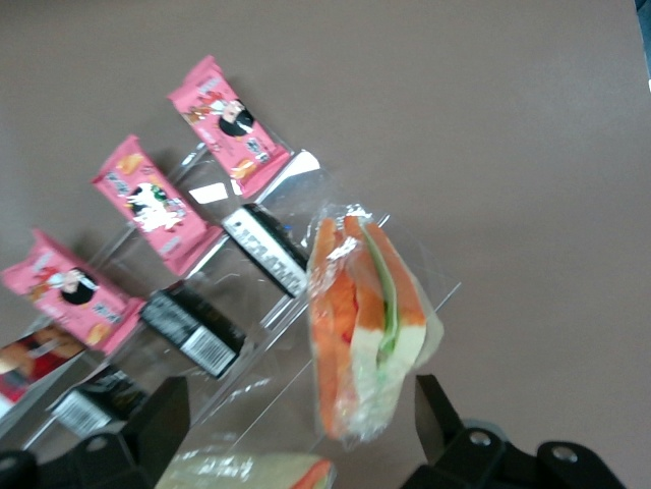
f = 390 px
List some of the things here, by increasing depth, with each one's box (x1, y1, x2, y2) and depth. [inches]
- wrapped sandwich: [308, 216, 442, 441]; 6.8 in
- black snack package: [222, 204, 308, 297]; 10.8 in
- black snack package: [139, 281, 245, 378]; 10.9 in
- black snack package: [50, 365, 149, 438]; 11.3 in
- pink snack package: [2, 229, 143, 354]; 13.4 in
- pink snack package: [93, 135, 222, 276]; 13.4 in
- pink snack package: [168, 56, 290, 198]; 13.8 in
- clear plastic display stand: [20, 145, 459, 460]; 16.7 in

